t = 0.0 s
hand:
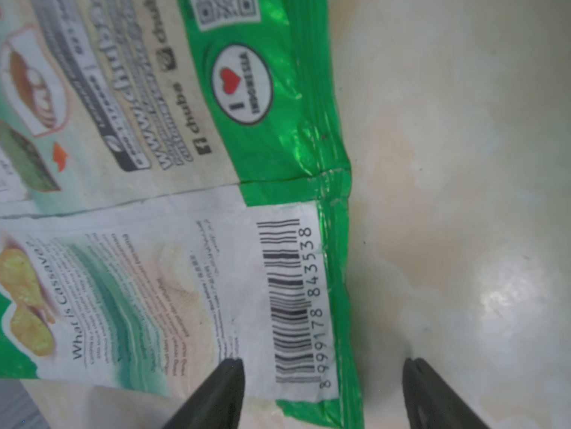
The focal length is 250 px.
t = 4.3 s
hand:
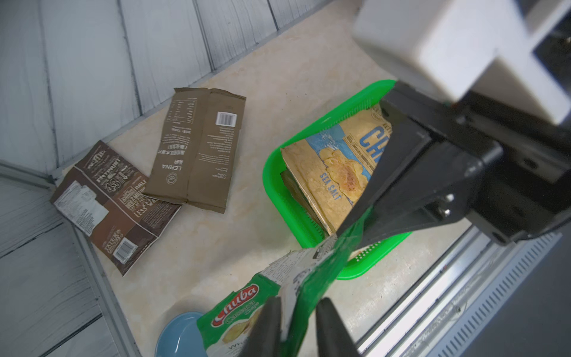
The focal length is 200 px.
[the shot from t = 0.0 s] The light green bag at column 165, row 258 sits 7.6 centimeters from the gripper's fingertips.
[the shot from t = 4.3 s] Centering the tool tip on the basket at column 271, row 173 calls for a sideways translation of 3.8 centimeters left.
